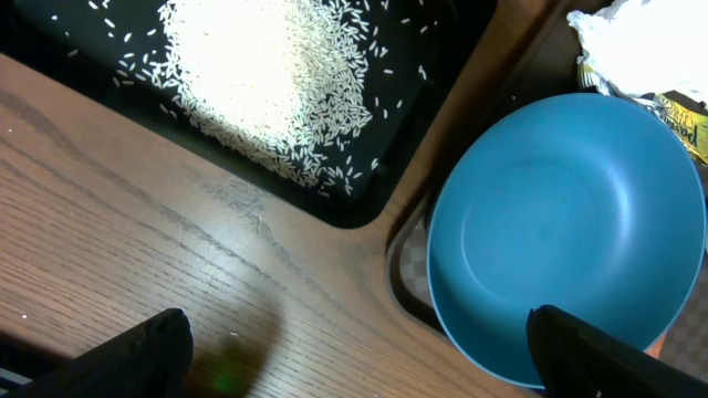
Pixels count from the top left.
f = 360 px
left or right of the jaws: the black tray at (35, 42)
Confirmed: left.
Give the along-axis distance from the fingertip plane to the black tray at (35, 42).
171 mm ahead.
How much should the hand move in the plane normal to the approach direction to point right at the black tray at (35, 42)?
It's 199 mm left and 63 mm up.
